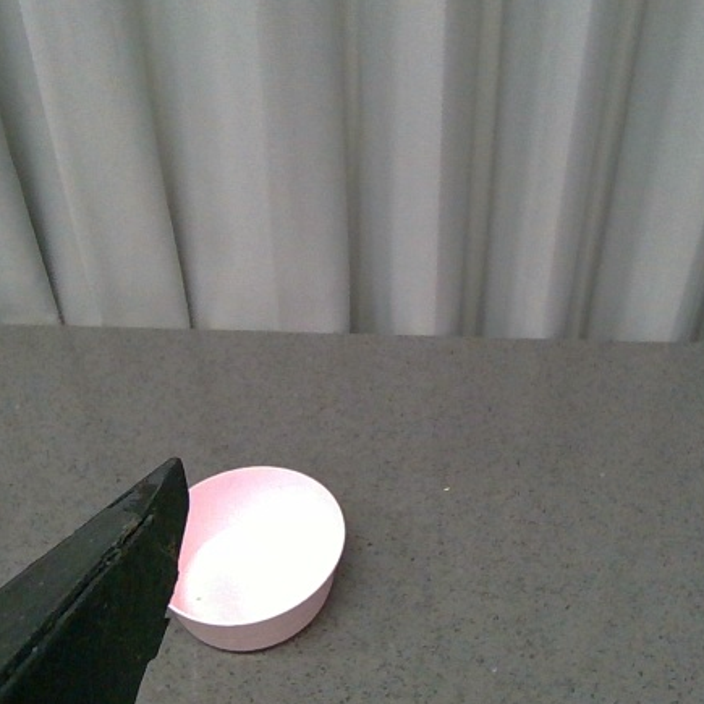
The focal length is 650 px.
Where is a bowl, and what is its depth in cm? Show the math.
Location: (264, 533)
Opposite edges: (243, 651), (275, 468)
Size in the image = √((275 - 243)² + (651 - 468)²) = 186 px
Physical size ≈ 12.2 cm
Depth = focal length · physical size / size in the image = 650 · 12.2 / 186 = 42.6 cm
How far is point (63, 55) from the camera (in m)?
0.548
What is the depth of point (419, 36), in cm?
55.6
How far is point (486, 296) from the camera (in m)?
0.720
